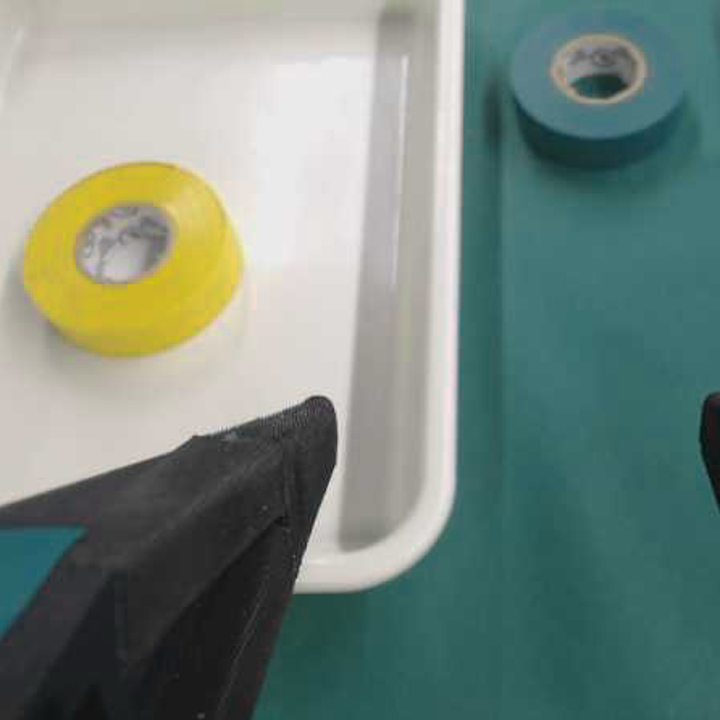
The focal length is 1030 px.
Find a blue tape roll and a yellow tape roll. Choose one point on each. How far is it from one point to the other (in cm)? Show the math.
Blue tape roll: pixel (599, 87), depth: about 41.9 cm
Yellow tape roll: pixel (133, 262), depth: about 37.7 cm
Offset across the image: about 19.1 cm
Depth offset = 41.9 - 37.7 = 4.2 cm
Distance = sqrt(offset across the image^2 + depth offset^2) = sqrt(19.1^2 + 4.2^2) = 19.6 cm
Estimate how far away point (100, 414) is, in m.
0.362
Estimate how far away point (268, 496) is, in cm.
13.4
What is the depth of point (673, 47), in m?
0.412
